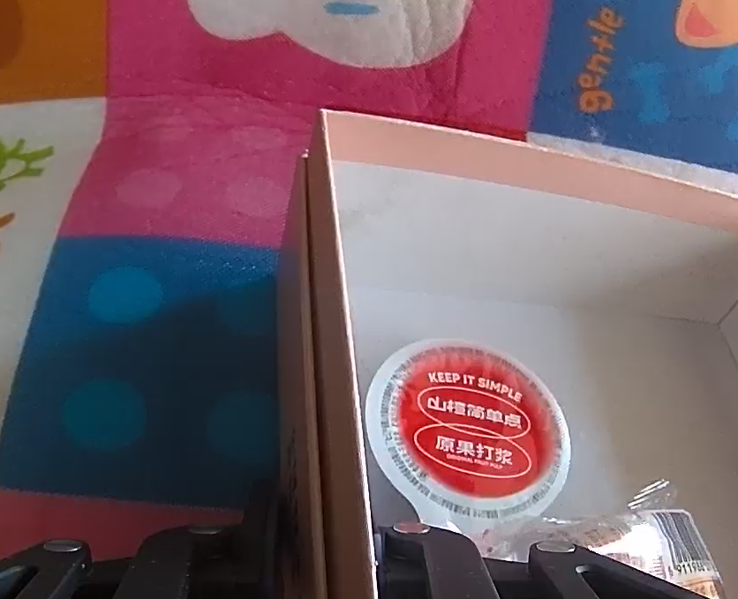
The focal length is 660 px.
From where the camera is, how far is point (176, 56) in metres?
0.27

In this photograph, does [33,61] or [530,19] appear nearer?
[33,61]

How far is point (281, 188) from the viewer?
0.25 m

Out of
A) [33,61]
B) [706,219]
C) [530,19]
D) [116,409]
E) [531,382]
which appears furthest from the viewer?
[530,19]

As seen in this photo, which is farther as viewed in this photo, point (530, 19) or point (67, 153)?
point (530, 19)

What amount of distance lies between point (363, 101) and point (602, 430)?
17.7 centimetres

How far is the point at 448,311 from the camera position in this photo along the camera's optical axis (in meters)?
0.22

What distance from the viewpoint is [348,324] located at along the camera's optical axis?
115mm

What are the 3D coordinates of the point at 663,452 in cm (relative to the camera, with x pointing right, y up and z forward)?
(10.3, -5.1, 20.8)

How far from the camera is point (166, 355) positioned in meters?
0.19

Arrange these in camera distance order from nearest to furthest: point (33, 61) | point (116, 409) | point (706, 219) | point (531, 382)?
1. point (116, 409)
2. point (531, 382)
3. point (706, 219)
4. point (33, 61)

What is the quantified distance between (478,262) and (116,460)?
0.425 ft

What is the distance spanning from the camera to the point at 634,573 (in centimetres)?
8.4

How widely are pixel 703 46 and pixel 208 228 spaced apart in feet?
0.88

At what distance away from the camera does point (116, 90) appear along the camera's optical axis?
0.876 feet

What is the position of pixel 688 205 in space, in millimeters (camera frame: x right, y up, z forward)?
(112, 34, 210)

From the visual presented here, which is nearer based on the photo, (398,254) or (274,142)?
(398,254)

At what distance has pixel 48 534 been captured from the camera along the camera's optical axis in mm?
142

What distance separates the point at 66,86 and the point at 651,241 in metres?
0.25

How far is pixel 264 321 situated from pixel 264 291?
13 millimetres

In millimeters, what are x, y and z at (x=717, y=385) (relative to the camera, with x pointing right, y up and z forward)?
(139, -32, 234)

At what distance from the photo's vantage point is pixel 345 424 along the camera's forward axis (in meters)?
0.11
